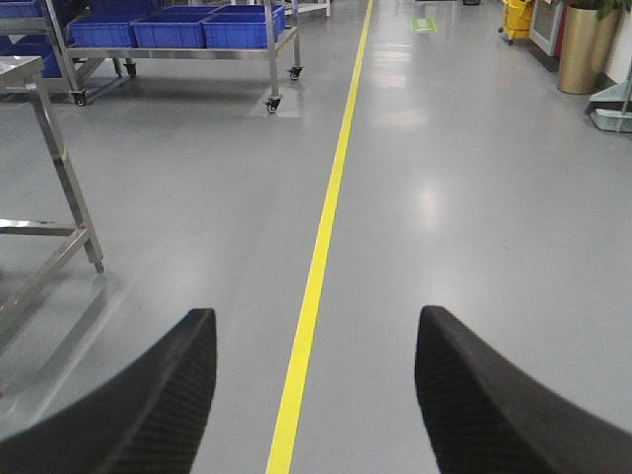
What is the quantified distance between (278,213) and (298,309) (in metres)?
0.632

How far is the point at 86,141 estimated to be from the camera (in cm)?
293.9

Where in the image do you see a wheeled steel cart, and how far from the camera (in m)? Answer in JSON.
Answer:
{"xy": [273, 58], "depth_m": 3.092}

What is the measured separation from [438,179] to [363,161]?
0.414 m

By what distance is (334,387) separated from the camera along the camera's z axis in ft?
4.474

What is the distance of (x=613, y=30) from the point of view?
3.152 metres

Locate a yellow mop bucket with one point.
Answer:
(519, 17)

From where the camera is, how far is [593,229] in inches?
78.36

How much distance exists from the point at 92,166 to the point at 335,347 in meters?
1.836

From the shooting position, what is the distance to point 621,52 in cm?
311.1

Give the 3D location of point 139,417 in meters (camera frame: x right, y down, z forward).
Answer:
(-0.026, 0.029, 0.072)

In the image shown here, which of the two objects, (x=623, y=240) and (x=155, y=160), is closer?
(x=623, y=240)

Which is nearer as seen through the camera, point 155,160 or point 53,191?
point 53,191

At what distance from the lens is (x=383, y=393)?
4.406ft

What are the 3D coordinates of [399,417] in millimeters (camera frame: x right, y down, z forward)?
(218, 511, 1279)

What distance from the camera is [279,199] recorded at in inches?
89.11

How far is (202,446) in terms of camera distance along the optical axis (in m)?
1.226

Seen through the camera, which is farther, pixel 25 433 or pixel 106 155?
pixel 106 155

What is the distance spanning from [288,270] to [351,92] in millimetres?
2121
